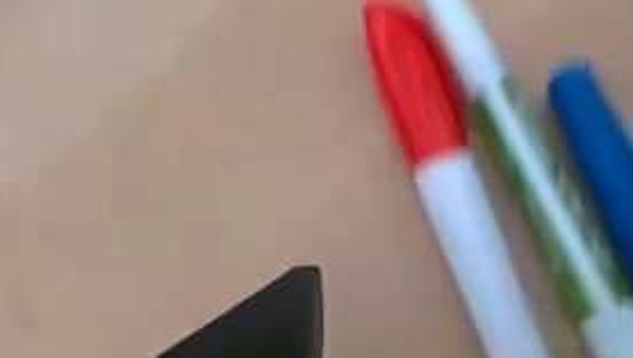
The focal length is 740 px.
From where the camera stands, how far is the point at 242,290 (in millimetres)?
147

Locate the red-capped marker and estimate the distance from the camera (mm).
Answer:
(454, 204), 141 mm

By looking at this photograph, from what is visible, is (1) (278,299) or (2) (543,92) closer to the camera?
(1) (278,299)

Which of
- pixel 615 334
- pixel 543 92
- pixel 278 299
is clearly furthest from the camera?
pixel 543 92

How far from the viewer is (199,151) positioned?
15.7 cm

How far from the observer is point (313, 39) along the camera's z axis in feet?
0.528

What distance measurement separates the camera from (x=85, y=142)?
0.161 metres

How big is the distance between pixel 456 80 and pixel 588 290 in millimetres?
50

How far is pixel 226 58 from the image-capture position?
162 mm

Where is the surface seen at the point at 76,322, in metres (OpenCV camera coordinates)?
(-0.046, 0.028, 0.150)

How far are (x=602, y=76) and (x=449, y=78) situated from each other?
3.3 cm

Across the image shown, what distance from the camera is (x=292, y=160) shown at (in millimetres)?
154

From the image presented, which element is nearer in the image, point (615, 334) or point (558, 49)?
point (615, 334)

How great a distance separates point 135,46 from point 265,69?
0.096 feet

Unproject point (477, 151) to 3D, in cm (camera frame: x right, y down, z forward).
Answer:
(3.3, -0.6, 14.9)

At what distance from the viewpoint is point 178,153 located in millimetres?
158

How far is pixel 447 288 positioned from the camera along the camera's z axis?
0.466 ft

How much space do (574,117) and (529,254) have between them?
0.094ft
